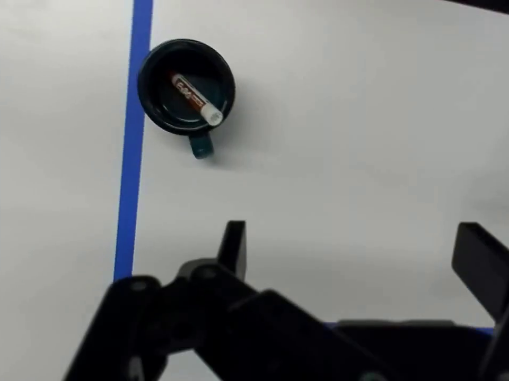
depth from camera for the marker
43.5 centimetres.

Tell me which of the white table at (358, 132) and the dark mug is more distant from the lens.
The white table.

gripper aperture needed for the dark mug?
10.5 centimetres.

